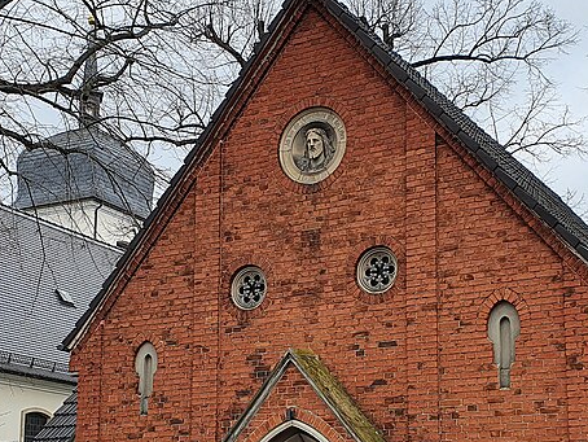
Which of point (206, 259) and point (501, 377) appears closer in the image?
point (501, 377)

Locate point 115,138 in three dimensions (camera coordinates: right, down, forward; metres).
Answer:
(-2.32, -1.06, 14.82)

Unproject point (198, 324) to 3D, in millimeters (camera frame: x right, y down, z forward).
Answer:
(-1233, 1353, 14370)

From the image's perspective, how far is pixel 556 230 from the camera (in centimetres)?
1186

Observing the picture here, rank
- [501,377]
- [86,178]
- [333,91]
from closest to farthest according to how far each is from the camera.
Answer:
[501,377] < [333,91] < [86,178]

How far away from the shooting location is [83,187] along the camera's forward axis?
4799cm

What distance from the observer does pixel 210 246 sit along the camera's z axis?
1466cm

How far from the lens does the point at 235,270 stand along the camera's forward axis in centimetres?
1441

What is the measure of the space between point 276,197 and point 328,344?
2144mm

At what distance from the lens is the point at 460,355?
12.3 metres

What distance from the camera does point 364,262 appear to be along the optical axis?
13352mm

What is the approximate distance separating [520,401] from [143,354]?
18.1 ft

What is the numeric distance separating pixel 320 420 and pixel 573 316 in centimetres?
306

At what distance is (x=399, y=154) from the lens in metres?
13.4

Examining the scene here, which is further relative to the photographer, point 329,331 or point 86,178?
point 86,178

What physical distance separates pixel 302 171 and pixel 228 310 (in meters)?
2.02

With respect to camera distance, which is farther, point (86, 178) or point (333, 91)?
point (86, 178)

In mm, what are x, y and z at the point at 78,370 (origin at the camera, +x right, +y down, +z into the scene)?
(-2989, 2076, 15388)

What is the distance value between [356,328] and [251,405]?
154 centimetres

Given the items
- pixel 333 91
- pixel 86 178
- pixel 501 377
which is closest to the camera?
pixel 501 377

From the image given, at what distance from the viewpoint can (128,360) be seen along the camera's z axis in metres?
15.0

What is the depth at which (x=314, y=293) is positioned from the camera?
44.5 ft

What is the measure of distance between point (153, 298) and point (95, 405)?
1687mm
